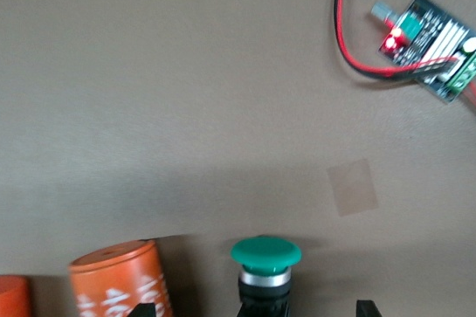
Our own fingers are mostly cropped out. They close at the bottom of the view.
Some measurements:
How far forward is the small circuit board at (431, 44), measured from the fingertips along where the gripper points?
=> 2.4 cm
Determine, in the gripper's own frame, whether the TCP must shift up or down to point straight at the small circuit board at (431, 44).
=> up
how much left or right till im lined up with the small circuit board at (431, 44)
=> right 9.0 cm
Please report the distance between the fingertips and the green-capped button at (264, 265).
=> 2.2 cm
